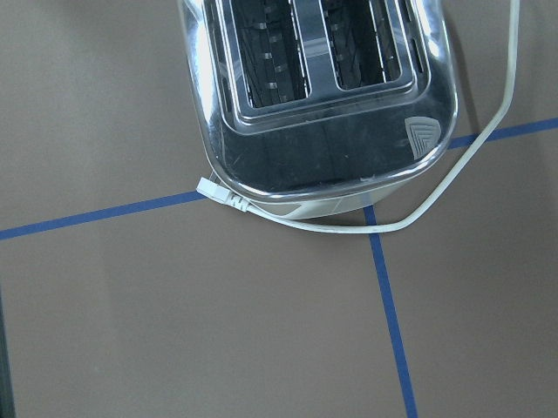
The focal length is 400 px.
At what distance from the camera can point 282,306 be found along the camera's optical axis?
1.309ft

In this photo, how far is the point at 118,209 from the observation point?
0.421 meters

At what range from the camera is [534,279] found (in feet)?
1.257

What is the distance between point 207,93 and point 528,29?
0.356 m

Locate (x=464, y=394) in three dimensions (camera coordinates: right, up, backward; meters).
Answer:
(0.174, -0.173, -0.379)

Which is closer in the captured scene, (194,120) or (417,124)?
(417,124)

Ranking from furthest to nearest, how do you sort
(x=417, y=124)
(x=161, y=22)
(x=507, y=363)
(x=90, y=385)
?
(x=161, y=22), (x=90, y=385), (x=507, y=363), (x=417, y=124)

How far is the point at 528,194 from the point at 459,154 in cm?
7.6

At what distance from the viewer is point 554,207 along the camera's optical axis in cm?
38.8

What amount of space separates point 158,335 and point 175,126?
21.5 centimetres

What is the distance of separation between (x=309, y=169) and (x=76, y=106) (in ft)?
1.071

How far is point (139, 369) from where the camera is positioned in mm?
404

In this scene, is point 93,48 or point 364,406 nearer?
point 364,406

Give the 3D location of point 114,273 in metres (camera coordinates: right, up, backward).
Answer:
(-0.169, -0.064, -0.415)

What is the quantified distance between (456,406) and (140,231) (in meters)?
0.351

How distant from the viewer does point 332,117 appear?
22.6 cm

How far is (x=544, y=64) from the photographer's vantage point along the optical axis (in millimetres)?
400

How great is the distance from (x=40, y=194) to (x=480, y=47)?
48.0 cm

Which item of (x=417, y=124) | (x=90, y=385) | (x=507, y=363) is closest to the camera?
(x=417, y=124)

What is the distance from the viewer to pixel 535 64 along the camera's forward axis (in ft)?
1.315

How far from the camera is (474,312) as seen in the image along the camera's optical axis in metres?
0.385

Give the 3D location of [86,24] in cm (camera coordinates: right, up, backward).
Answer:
(-21.1, 20.4, -44.2)
